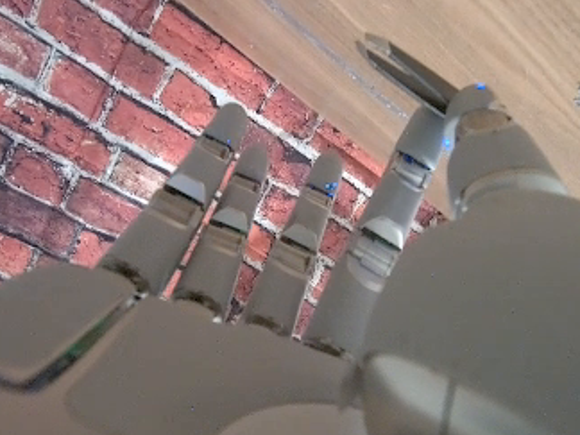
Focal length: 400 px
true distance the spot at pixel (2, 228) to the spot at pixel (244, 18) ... 0.48 m.
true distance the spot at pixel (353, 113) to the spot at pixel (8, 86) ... 0.49 m.
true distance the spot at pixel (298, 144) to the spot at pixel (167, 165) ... 0.22 m.
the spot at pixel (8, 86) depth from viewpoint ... 0.57 m.
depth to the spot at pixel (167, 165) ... 0.64 m.
